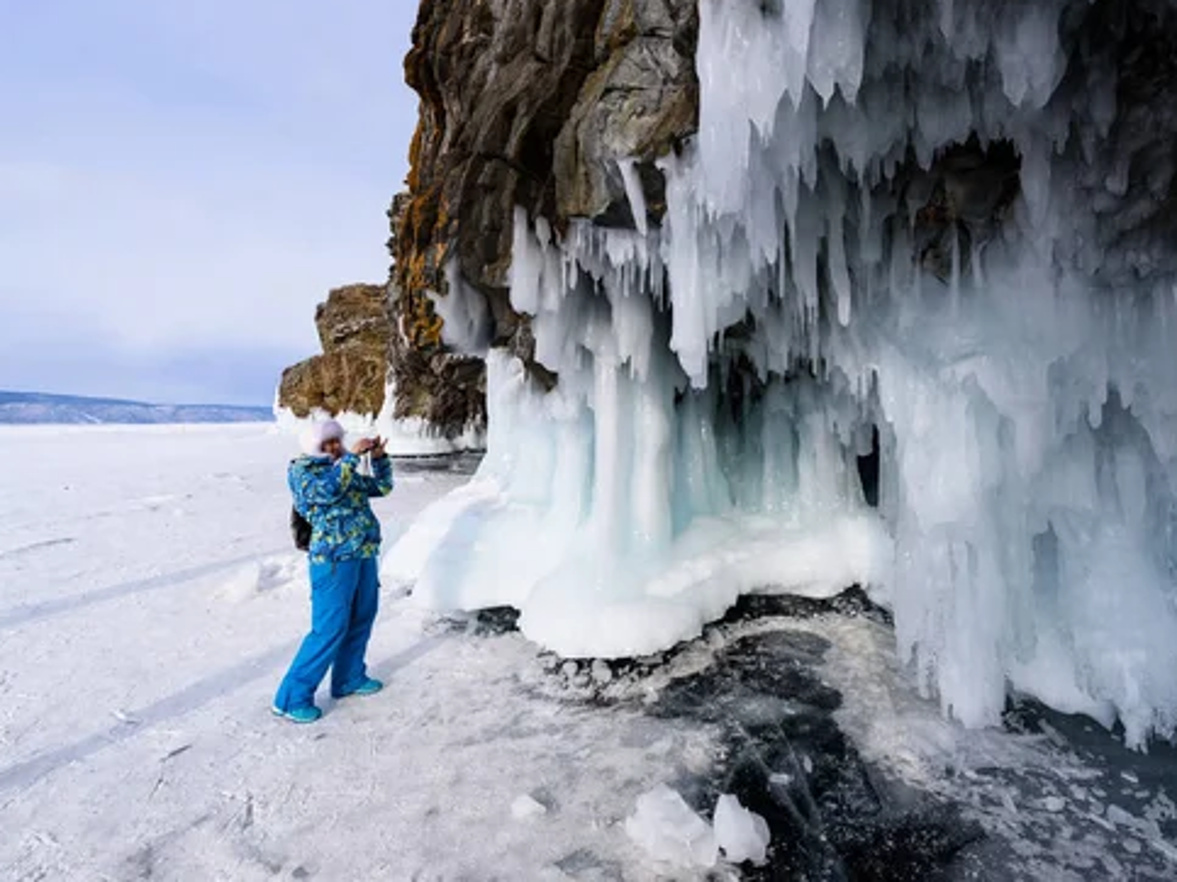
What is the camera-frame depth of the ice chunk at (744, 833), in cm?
325.6
